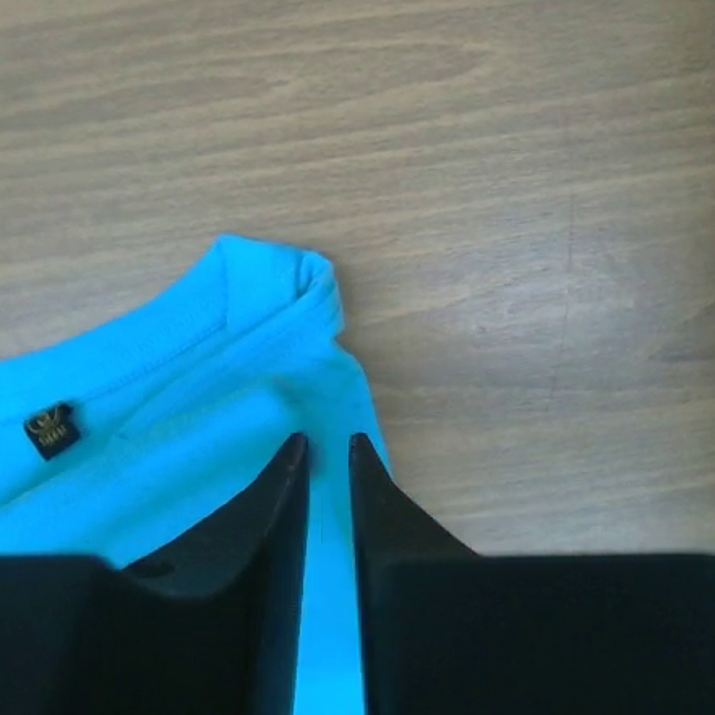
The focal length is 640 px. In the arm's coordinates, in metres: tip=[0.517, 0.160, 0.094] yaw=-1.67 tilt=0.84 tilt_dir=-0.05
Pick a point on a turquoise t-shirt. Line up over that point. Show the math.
Turquoise t-shirt: pixel (188, 389)
Going straight down, the gripper lands at: (343, 420)
Gap right in the picture ~ -0.051 m
Gap up in the picture ~ 0.010 m
Picture right, in the arm's axes = (cos(yaw), sin(yaw)) = (cos(-1.67), sin(-1.67)) = (-0.099, -0.995)
Picture up, in the arm's axes = (-sin(yaw), cos(yaw)) = (0.995, -0.099)
Move = gap right * picture right + gap up * picture up = -0.051 * (-0.099, -0.995) + 0.010 * (0.995, -0.099) = (0.015, 0.050) m
New position = tip + move = (0.517, 0.160) + (0.015, 0.050) = (0.532, 0.210) m
Length of the move = sqrt(0.015**2 + 0.050**2) = 0.052 m
Lined up before moving (within 0.02 m)? 0.052 >= 0.02, so no
